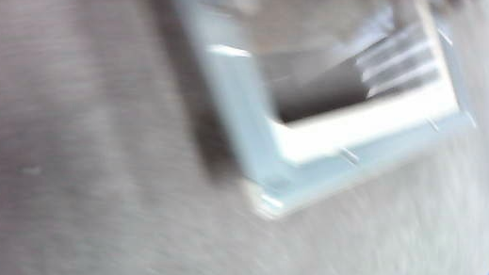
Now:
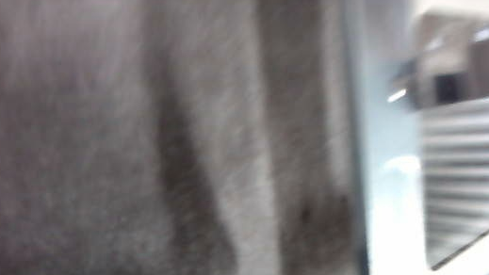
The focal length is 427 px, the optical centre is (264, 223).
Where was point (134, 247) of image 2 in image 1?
[95, 127]
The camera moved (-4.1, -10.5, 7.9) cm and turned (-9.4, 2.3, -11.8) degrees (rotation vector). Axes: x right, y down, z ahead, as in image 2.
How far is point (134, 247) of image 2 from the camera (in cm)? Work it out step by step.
Same point in image 1: (95, 127)
Lens distortion: small
Corrected for the turn = (95, 127) rotated by (9.4, -2.3, 11.8) degrees = (97, 10)
Disparity in y = 10 - 247 = -237 px
Pixels from centre = 10 - 223 = -213 px
Depth = (focal length * move down - pixels from centre * move ahead) / disparity = (427 * (-10.5) - (-213) * 7.9) / (-237) = (-4483.5 - (-1682.7)) / (-237) = -2800.8 / (-237) = 11.8 cm
